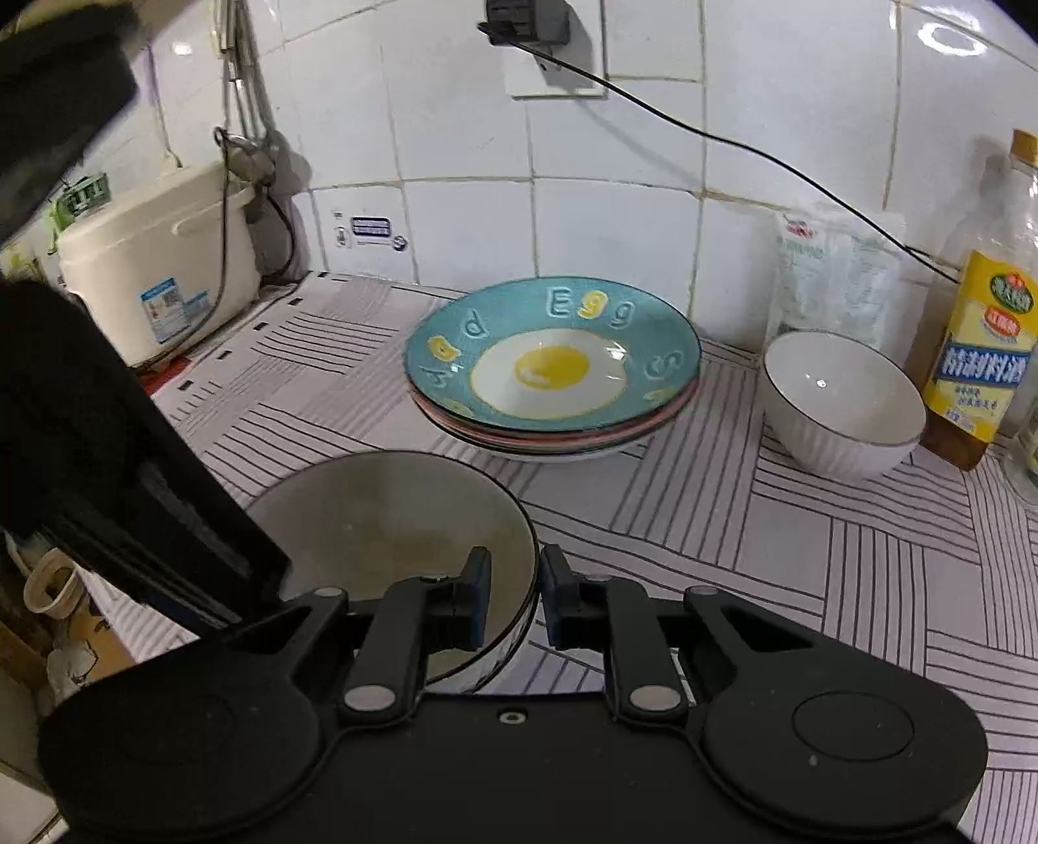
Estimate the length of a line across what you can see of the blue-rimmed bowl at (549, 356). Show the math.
Physical span ≈ 19.6 cm
Edge pixels: (405, 363), (700, 346)
Span in pixels = √((700 - 405)² + (363 - 346)²) = 295 px
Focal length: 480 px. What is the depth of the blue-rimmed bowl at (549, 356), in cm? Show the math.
Distance from the camera = focal length × physical span / span in pixels = 480 × 19.6 / 295 = 31.9 cm
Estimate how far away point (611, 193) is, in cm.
35.8
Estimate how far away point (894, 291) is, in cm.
25.9
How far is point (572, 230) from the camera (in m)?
0.399
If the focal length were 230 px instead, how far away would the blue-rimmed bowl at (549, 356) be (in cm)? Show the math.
Distance from the camera = focal length × physical span / span in pixels = 230 × 19.6 / 295 = 15.3 cm
